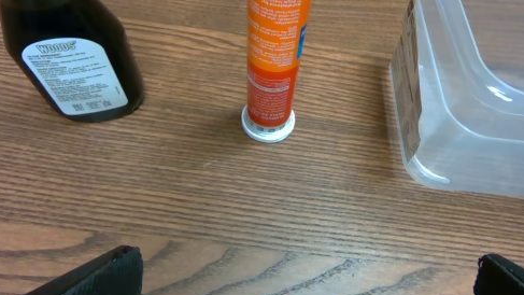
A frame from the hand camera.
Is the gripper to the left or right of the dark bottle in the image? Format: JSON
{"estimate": "right"}
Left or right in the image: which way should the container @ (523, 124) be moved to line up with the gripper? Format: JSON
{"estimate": "left"}
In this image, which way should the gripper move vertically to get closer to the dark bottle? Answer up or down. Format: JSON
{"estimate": "up"}
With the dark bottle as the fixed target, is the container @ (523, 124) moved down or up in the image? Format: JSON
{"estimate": "up"}
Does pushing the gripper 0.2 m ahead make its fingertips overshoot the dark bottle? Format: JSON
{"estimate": true}
